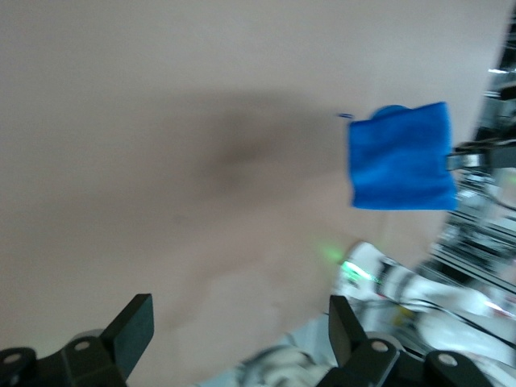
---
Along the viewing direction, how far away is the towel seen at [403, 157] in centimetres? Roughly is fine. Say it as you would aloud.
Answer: forty-five centimetres
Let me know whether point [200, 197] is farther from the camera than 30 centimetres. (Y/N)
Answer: Y
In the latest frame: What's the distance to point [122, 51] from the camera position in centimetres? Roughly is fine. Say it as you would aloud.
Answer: forty-nine centimetres
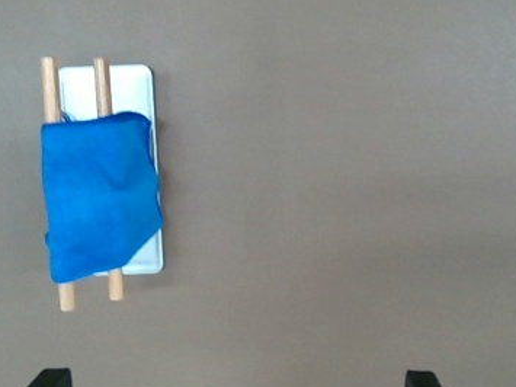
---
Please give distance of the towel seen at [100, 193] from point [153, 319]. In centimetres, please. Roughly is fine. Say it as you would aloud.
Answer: twenty-one centimetres
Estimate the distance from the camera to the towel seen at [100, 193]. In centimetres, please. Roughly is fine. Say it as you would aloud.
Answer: fifty-five centimetres
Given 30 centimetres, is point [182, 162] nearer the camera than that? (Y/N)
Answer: N
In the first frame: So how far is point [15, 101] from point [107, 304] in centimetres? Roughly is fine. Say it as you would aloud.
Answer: thirty-nine centimetres
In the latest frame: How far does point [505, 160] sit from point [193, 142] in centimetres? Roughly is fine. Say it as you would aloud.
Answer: thirty-seven centimetres
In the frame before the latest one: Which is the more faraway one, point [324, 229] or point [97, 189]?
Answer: point [324, 229]
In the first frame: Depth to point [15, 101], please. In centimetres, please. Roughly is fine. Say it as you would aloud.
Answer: forty-three centimetres
